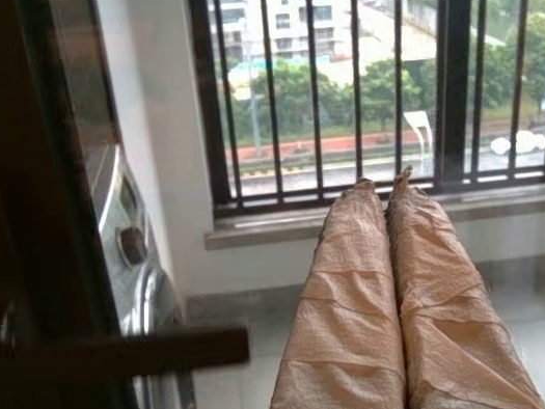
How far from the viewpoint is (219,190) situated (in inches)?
80.31

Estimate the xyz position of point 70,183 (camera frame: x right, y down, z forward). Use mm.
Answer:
(-78, -8, 269)

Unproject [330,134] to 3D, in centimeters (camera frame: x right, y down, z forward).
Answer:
(18.1, -21.0, 206.5)

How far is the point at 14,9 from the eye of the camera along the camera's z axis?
0.789 feet

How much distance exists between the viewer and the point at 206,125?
1.937 metres

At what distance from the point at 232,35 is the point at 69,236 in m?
1.658

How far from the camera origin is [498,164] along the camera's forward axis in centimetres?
218.5

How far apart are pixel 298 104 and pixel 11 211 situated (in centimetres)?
177.2

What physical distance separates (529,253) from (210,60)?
47.18 inches

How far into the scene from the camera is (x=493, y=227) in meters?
2.100

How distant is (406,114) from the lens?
6.783ft

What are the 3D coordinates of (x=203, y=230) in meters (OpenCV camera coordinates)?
(-0.198, 0.082, 2.011)

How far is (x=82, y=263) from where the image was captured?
281 mm

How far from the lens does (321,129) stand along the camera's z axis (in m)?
2.053

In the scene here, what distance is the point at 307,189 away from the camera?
83.40 inches

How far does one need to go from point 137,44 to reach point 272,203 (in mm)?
659
